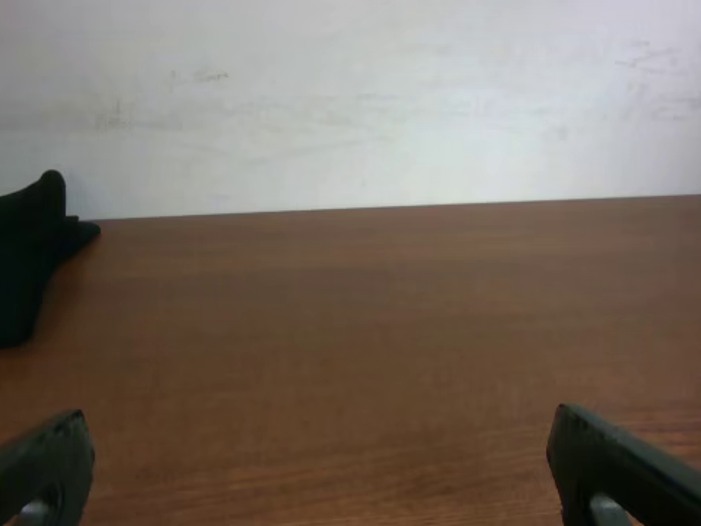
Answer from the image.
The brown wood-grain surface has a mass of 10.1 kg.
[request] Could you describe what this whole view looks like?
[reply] A brown wood-grain surface fills most of the view, with a pale, scuffed wall behind it. A dark, soft-looking object sits at the left edge. Two dark gripper fingers reach in from the lower corners.
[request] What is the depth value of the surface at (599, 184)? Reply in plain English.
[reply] Along the camera's viewing axis, the surface at (599, 184) is 28.4in out.
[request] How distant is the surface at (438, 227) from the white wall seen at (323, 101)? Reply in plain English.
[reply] The real-world distance between the white wall seen at (323, 101) and the surface at (438, 227) is approximately 8.5in.
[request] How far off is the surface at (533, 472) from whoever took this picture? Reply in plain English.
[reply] The surface at (533, 472) is at a depth of 11.9in.
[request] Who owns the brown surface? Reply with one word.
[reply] Unknown
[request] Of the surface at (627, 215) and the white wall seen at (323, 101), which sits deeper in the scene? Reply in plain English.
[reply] As for the surface at (627, 215) and the white wall seen at (323, 101), the farther away is the surface at (627, 215).
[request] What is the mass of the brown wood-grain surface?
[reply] The brown wood-grain surface has a mass of 10.1 kg.
